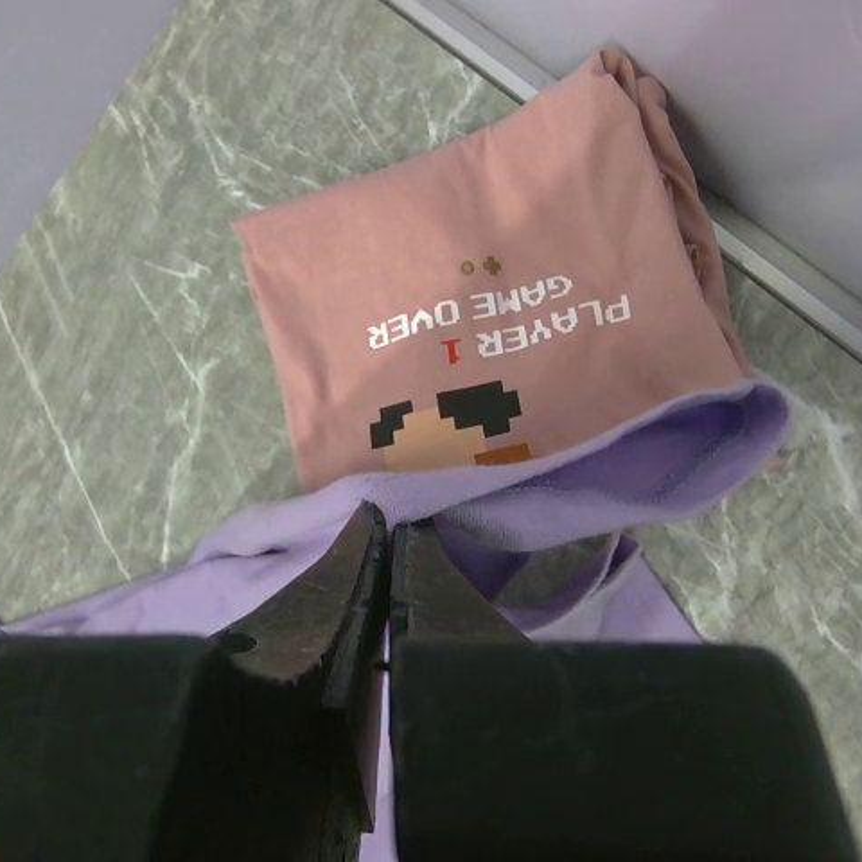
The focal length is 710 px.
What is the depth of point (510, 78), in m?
0.405
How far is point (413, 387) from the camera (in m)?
0.371
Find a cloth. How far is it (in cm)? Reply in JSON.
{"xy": [439, 291], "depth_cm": 37.3}
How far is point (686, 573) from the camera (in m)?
0.358
